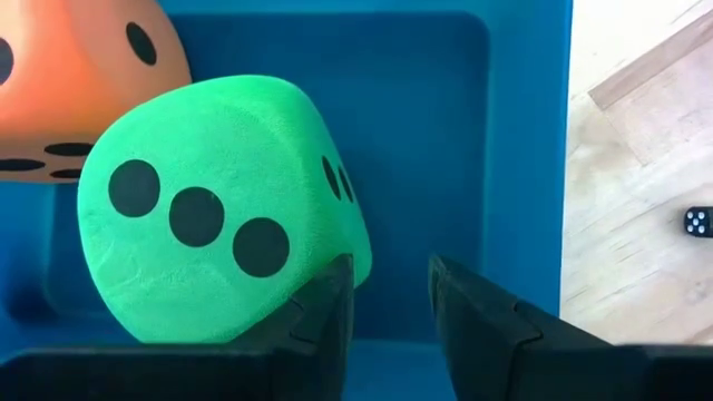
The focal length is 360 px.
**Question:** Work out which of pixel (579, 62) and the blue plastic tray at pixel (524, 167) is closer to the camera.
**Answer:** blue plastic tray at pixel (524, 167)

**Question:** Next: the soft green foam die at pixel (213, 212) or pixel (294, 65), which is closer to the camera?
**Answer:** soft green foam die at pixel (213, 212)

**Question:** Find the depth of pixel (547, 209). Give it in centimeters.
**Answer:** 11.7

